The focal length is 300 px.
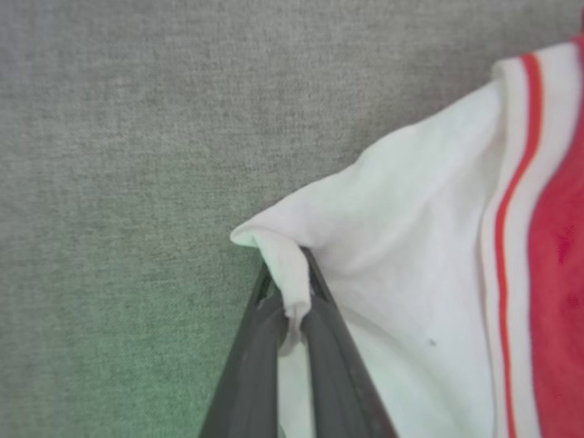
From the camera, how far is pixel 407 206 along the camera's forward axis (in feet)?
0.323

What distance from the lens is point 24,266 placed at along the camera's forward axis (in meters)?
0.095

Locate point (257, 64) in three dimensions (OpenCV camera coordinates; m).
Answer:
(-0.011, -0.050, 0.095)

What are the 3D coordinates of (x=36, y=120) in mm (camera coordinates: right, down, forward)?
(-82, -32, 93)

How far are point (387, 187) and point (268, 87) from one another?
50 millimetres

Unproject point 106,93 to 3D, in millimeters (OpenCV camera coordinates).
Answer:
(-59, -40, 94)

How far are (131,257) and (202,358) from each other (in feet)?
0.131

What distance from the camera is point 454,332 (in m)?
0.105

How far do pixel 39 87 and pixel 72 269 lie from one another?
2.35 inches

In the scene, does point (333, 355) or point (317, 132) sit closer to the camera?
point (333, 355)

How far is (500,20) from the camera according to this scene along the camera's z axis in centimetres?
9.9

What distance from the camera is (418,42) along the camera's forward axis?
3.85 inches

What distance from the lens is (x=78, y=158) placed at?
0.094 meters

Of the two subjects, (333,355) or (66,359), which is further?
(66,359)

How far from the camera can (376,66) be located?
9.7 centimetres

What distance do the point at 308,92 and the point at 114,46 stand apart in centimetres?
6.4

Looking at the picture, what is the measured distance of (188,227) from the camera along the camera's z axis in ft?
0.316

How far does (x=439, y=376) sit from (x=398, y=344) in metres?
0.020

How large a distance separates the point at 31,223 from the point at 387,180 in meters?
0.115

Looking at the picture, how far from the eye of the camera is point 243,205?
0.317 ft
